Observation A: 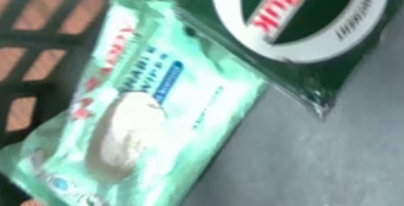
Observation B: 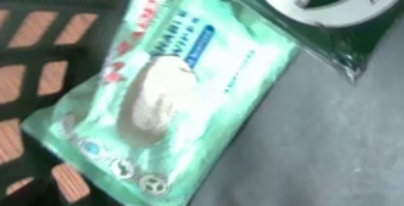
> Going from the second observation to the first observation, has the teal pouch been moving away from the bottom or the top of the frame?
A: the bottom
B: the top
B
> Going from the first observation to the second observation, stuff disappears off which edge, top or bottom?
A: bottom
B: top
B
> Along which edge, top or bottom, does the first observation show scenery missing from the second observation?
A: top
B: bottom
A
